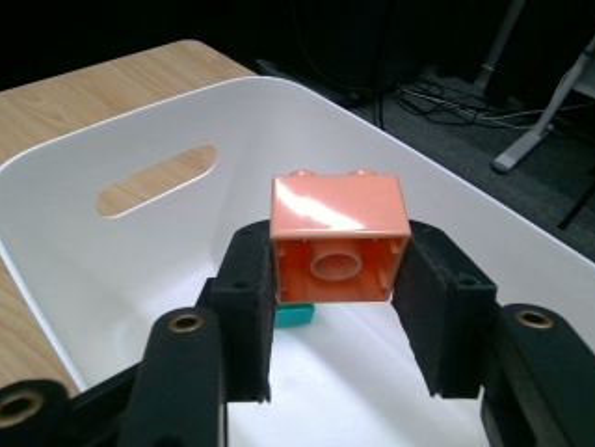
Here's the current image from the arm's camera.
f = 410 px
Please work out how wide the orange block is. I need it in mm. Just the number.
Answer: 31
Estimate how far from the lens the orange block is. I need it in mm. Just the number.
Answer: 91
